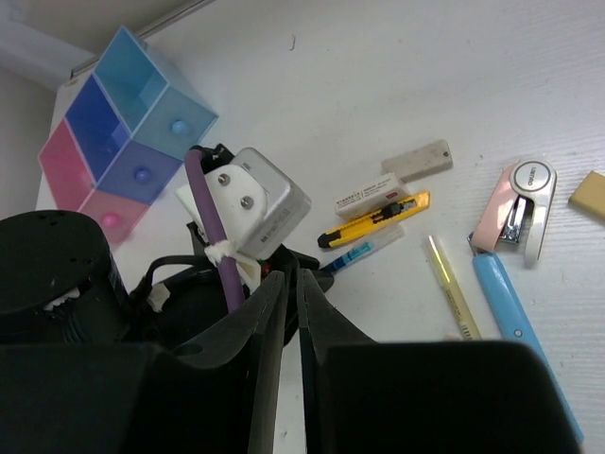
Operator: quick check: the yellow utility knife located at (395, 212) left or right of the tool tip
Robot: Right
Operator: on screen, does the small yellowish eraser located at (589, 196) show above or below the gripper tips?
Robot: Above
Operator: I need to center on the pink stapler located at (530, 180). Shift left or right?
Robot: Right
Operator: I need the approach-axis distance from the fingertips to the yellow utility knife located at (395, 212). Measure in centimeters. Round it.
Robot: 12 cm
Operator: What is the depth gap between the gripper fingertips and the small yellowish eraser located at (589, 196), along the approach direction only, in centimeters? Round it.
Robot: 8 cm
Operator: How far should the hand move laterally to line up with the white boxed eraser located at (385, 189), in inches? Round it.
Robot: 3 in to the right
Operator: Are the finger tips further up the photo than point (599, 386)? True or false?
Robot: True
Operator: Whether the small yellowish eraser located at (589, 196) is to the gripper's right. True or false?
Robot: True
